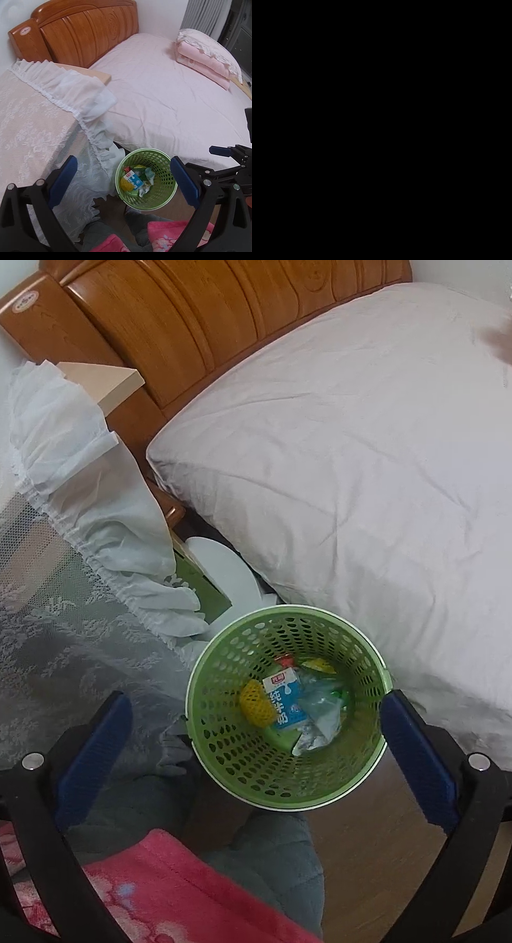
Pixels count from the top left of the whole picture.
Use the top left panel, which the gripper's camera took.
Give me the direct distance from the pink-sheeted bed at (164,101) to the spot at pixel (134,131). 27.1 centimetres
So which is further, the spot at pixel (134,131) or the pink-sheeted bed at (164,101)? the pink-sheeted bed at (164,101)
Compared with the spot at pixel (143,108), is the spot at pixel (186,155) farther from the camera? nope
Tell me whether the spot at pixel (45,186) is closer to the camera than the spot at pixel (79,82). yep
